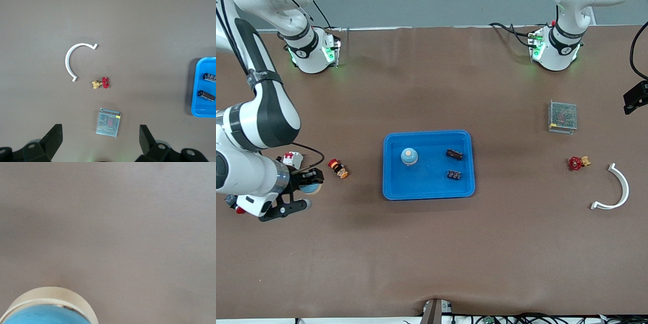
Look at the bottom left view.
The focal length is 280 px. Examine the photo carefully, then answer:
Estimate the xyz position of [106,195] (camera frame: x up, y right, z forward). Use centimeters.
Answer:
(5.9, -0.3, 35.4)

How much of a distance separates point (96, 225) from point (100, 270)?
2.53 inches

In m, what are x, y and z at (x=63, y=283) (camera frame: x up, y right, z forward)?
(-0.056, -0.063, 0.390)

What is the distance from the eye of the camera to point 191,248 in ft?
1.242

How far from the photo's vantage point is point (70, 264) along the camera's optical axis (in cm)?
38.2

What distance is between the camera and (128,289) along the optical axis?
395 millimetres

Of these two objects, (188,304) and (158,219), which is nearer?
(158,219)

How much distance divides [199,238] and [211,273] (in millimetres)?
51

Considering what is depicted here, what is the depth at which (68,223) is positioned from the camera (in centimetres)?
36.4

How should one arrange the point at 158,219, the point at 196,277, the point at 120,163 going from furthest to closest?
1. the point at 196,277
2. the point at 158,219
3. the point at 120,163

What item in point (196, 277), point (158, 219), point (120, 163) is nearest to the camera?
point (120, 163)

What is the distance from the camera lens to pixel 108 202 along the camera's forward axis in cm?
35.7

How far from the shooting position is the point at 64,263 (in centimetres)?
38.0

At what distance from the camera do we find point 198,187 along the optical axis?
1.164 feet

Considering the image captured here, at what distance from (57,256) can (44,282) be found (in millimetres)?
45

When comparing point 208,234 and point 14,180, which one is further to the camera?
point 208,234

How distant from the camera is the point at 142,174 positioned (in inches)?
13.70

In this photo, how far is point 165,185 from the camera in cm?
35.3

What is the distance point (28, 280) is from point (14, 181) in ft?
0.457

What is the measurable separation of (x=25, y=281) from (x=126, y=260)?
0.144m

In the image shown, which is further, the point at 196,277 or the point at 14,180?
the point at 196,277

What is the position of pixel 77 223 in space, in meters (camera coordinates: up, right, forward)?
(0.025, -0.040, 0.364)

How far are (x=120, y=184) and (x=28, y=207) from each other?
122 mm
